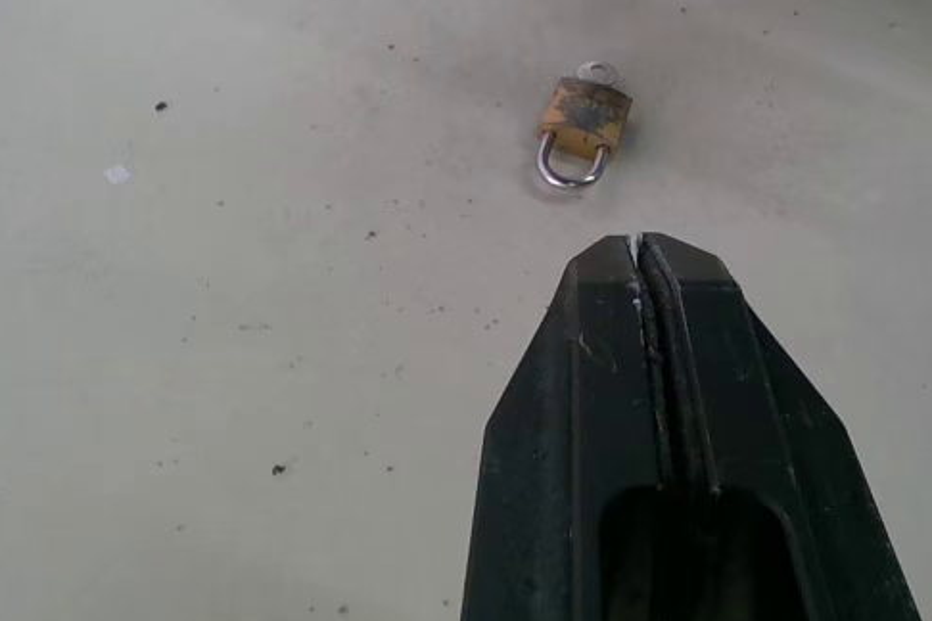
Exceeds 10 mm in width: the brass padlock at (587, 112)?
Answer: Yes.
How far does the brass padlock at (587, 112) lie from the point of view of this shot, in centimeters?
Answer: 22.3
